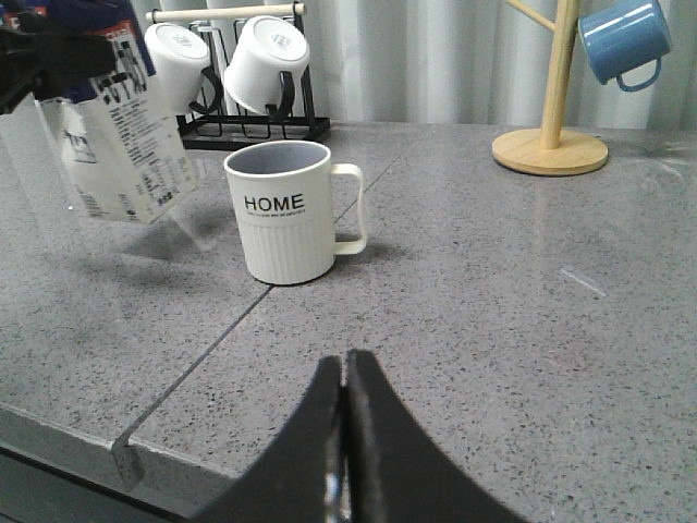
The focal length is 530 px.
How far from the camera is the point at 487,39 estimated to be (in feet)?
2.430

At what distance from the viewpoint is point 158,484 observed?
1.017 feet

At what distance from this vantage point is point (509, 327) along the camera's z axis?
0.367 m

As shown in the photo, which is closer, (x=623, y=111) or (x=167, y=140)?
(x=167, y=140)

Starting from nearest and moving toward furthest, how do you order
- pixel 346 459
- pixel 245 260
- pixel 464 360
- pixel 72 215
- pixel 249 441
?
1. pixel 346 459
2. pixel 249 441
3. pixel 464 360
4. pixel 245 260
5. pixel 72 215

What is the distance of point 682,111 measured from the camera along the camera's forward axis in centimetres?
70.2

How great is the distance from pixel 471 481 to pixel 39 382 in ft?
1.199

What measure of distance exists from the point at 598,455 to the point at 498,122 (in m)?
0.587

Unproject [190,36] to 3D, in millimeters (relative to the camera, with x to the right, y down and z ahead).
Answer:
(-207, -283, 720)

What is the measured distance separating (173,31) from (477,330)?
577 millimetres

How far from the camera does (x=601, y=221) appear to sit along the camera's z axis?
486 mm

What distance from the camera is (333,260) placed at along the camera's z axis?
45.3cm

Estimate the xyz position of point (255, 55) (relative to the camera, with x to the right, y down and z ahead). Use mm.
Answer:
(-106, -228, 634)

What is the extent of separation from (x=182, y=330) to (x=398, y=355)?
0.524 ft

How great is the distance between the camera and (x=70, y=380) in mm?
357

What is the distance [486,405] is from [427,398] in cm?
3.3

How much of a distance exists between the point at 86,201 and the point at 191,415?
222mm

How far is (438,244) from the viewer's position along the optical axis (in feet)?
1.556

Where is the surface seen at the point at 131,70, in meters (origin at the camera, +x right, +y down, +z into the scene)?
(-0.163, -0.136, 0.412)

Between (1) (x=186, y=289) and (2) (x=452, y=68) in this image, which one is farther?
(2) (x=452, y=68)

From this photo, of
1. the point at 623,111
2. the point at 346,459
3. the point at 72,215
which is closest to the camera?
the point at 346,459

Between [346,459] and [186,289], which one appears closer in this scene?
[346,459]

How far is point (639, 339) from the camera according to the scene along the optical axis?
0.346 meters
